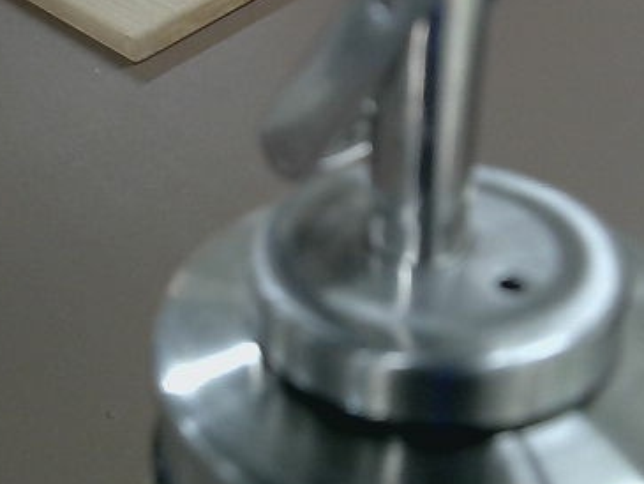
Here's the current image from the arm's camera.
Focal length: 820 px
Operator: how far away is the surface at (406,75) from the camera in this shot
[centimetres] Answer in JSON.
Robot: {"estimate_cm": 11.3}
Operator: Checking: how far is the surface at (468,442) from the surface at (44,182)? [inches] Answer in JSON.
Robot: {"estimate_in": 12.6}
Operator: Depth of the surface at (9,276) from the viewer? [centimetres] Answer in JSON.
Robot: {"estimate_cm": 35.0}
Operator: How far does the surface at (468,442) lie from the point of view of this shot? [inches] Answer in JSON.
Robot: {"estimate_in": 4.6}
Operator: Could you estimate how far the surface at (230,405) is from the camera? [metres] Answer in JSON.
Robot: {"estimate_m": 0.127}
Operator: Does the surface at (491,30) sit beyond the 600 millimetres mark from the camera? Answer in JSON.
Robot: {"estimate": false}
